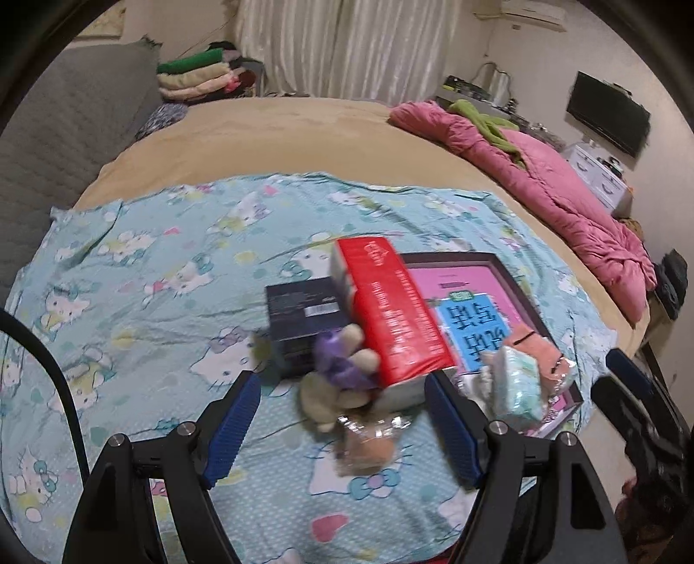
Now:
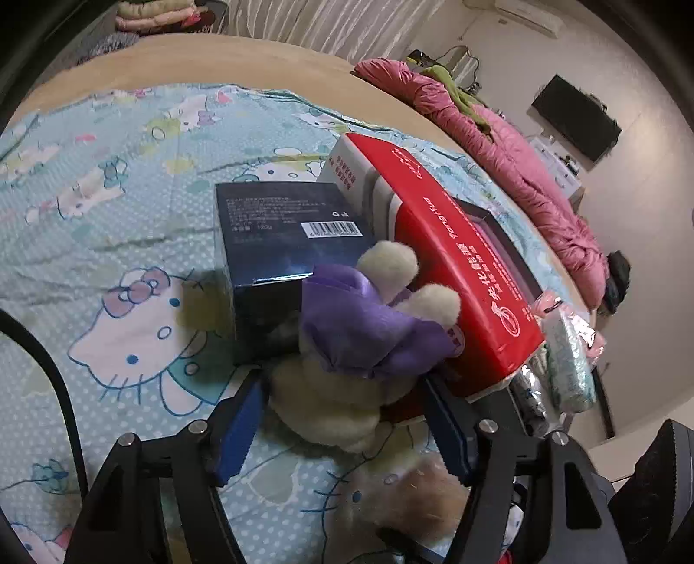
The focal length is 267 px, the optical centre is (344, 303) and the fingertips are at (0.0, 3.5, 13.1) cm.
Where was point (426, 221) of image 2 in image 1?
[368, 301]
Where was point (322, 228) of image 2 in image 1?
[317, 309]
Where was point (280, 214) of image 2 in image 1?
[296, 303]
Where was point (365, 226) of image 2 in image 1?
[342, 304]
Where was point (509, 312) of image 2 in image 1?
[411, 349]
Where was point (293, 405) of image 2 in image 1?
[307, 399]
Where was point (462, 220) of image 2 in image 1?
[402, 292]
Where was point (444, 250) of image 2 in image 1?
[374, 318]
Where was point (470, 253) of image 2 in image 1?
[394, 315]
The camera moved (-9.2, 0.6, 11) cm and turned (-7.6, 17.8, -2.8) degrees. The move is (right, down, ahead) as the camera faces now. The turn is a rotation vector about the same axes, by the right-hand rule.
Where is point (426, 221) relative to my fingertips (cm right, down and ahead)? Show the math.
Same point in image 1: (368, 301)
Lens distortion: small
Without the rotation = (368, 301) rotated by (7.6, -17.8, 2.8) degrees = (285, 264)
Disparity in x = 285 - 426 = -141 px
Pixels from centre = 285 - 344 = -59 px
Depth = (focal length × move right - pixels from centre × move ahead) / disparity = (267 × (-9.2) - (-59) × 11) / (-141) = (-2456.4 - (-649)) / (-141) = -1807.4 / (-141) = 12.8 cm
Right of the camera ≈ 4.2 cm
Down from the camera ≈ -4.2 cm
From the fingertips = (right, down, depth) - fingertips = (4.2, -4.2, 12.8) - (0.0, 3.5, 13.1) = (4.2, -7.7, -0.3) cm
Between the fingers? no
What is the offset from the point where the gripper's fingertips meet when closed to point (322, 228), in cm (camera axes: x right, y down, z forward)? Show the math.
Same point in image 1: (317, 309)
Lens distortion: small
Without the rotation = (317, 309) rotated by (7.6, -17.8, 2.8) degrees = (228, 269)
Disparity in x = 228 - 322 = -94 px
Pixels from centre = 228 - 344 = -116 px
Depth = (focal length × move right - pixels from centre × move ahead) / disparity = (267 × (-9.2) - (-116) × 11) / (-94) = (-2456.4 - (-1276)) / (-94) = -1180.4 / (-94) = 12.6 cm
Right of the camera ≈ -1.1 cm
Down from the camera ≈ -3.7 cm
From the fingertips = (right, down, depth) - fingertips = (-1.1, -3.7, 12.6) - (0.0, 3.5, 13.1) = (-1.1, -7.2, -0.5) cm
Between the fingers? no
